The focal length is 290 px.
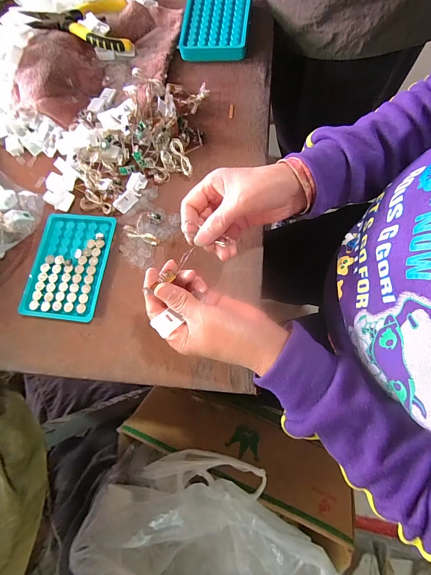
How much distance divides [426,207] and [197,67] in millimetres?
386

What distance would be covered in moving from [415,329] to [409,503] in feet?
0.450

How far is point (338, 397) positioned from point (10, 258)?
42.1cm

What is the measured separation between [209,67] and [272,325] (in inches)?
15.25

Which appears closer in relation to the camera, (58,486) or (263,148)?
(263,148)

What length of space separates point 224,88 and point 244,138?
0.091 m

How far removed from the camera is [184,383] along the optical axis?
1.055 ft

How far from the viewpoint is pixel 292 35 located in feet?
1.297

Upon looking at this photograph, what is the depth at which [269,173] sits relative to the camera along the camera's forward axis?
0.835 feet

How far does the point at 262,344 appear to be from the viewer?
0.847 feet

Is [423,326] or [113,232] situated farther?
[113,232]

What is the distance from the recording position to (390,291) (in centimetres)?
22.5

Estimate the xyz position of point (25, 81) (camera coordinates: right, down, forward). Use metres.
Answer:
(-0.257, -0.282, 0.388)

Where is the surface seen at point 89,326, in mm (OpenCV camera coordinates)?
(-146, 44, 357)

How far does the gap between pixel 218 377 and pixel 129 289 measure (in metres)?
0.146

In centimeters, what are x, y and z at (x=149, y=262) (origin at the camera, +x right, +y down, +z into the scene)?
(-7.8, -3.3, 35.4)

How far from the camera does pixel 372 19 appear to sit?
0.333 m

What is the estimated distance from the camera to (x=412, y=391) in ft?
0.677

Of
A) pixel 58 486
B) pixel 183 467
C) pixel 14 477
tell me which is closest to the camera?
pixel 14 477

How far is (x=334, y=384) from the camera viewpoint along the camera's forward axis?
0.819 feet

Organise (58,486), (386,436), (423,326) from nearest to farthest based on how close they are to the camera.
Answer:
(423,326), (386,436), (58,486)

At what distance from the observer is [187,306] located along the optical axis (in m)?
0.260

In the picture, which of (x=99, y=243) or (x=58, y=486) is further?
(x=58, y=486)
